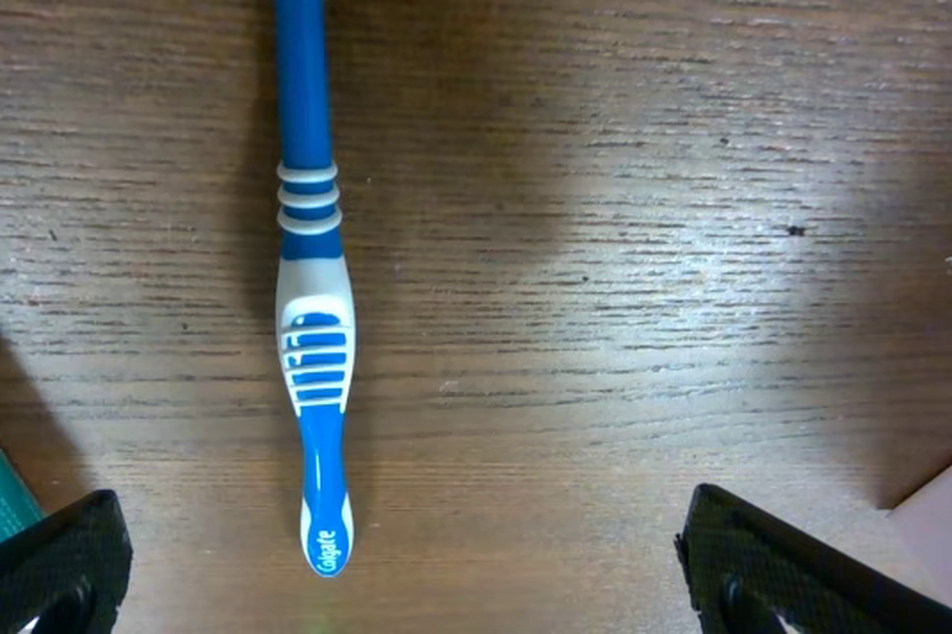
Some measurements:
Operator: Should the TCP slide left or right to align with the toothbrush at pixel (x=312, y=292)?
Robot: Left
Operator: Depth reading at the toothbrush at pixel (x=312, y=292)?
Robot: Roughly 8.7 centimetres
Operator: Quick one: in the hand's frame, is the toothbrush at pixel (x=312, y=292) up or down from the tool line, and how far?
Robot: Up: 3.7 centimetres
